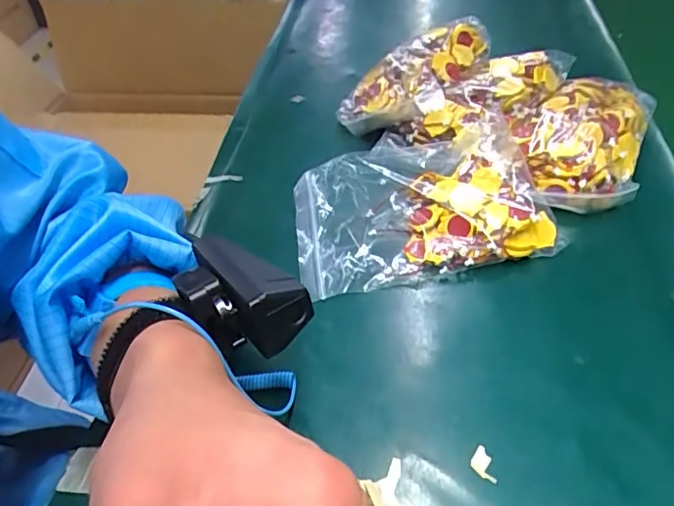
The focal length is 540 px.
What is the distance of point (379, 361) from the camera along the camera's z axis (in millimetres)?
308

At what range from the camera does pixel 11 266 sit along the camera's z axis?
0.297 metres

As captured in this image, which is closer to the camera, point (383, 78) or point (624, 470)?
point (624, 470)

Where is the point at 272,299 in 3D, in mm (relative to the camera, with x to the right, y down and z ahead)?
(-28, 20, 234)

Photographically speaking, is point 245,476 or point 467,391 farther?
point 467,391

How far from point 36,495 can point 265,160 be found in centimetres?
30.2

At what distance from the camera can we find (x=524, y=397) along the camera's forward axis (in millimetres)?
282

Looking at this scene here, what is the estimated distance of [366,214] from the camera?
0.389m

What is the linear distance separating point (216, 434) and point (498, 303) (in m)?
0.216

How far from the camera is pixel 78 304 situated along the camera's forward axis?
0.846 feet

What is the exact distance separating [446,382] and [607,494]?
0.088 metres

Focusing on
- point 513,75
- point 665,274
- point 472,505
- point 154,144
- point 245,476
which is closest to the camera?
point 245,476

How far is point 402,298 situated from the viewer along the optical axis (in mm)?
340

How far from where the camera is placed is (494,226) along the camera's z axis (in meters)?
0.344

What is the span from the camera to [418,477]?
0.855 feet

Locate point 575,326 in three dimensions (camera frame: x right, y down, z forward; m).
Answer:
(0.136, 0.042, 0.311)

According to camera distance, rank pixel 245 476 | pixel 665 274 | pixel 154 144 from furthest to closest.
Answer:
pixel 154 144 → pixel 665 274 → pixel 245 476

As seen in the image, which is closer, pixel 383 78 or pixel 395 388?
pixel 395 388

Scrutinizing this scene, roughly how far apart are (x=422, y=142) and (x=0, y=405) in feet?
1.337

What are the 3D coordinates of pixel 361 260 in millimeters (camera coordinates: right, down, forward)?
(16, 5, 353)

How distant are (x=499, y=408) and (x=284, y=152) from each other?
273 mm

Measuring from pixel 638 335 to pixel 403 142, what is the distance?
0.226m

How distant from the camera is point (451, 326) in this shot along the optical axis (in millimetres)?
323
